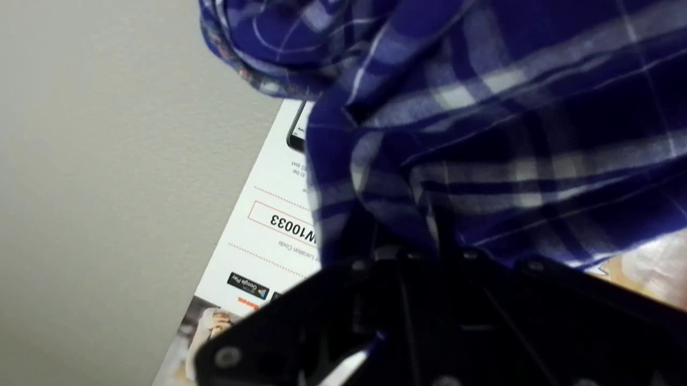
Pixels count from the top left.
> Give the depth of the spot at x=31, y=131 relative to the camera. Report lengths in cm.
63.1 cm
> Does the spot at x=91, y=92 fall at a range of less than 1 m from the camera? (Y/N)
Y
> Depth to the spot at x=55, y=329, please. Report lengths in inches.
23.4 in
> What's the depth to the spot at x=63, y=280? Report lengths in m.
0.603 m
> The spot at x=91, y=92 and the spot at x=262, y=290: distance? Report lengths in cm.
41.9 cm
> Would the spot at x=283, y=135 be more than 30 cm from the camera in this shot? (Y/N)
Y
